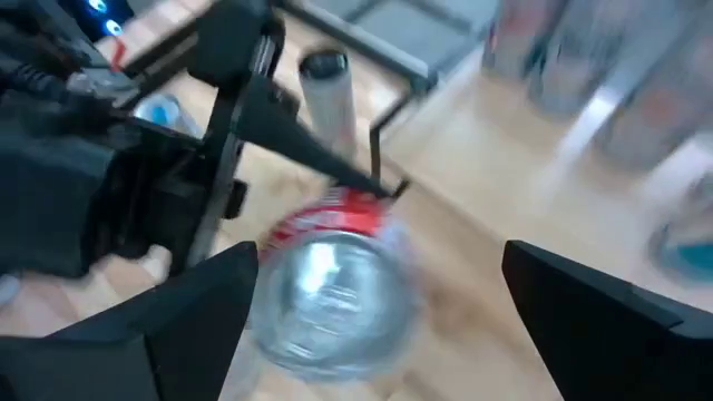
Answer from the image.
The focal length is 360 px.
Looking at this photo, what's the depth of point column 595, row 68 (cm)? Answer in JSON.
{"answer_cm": 28.4}

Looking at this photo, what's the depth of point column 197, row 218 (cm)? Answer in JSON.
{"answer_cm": 16.3}

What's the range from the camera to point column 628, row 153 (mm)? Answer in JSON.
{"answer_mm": 297}

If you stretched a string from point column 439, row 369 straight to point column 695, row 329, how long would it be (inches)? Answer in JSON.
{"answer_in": 14.5}

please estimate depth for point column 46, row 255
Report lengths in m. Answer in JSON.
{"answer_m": 0.117}

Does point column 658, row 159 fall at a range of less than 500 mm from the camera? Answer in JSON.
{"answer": true}

